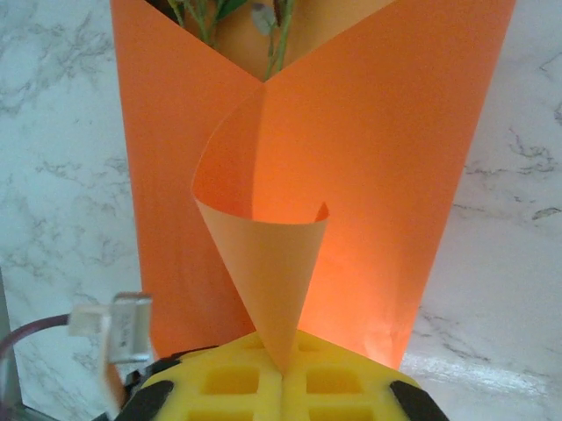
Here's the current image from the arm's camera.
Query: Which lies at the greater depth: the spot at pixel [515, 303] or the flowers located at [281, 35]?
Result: the flowers located at [281, 35]
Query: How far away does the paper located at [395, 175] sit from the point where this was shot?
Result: roughly 21.9 centimetres
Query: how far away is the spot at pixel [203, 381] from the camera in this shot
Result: roughly 6.7 centimetres
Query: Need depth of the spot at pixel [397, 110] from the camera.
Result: roughly 21.1 centimetres
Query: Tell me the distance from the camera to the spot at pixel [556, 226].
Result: roughly 20.8 centimetres
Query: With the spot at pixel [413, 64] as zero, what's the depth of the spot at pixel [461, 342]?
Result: roughly 3.7 centimetres
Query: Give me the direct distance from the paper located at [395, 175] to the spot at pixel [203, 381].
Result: roughly 18.5 centimetres
